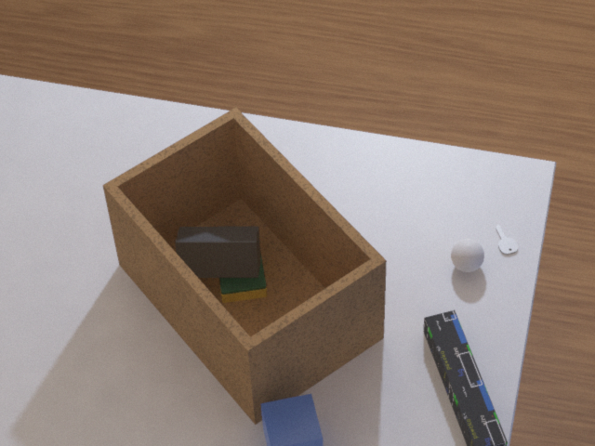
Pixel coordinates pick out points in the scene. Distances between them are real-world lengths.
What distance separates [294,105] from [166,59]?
281 millimetres

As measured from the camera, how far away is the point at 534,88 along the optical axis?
3009mm

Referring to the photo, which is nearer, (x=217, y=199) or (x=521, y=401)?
(x=217, y=199)

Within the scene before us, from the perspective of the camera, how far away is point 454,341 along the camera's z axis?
1.915m

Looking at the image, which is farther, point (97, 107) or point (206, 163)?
point (97, 107)

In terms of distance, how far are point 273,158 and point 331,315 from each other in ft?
0.719

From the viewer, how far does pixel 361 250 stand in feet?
6.026

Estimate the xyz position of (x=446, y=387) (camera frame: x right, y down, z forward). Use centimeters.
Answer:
(18.1, 20.1, 190.4)

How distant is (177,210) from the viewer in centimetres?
201.5

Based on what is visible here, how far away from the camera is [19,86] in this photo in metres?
2.226

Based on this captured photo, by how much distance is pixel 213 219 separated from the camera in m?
2.074

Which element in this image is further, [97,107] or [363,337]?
[97,107]

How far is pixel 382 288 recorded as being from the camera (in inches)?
73.45

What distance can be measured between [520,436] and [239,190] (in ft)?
2.512

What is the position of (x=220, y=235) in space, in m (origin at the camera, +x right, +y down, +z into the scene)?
(-0.096, 0.016, 1.956)

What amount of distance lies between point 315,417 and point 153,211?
0.353m

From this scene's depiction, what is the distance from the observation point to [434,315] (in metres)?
1.938
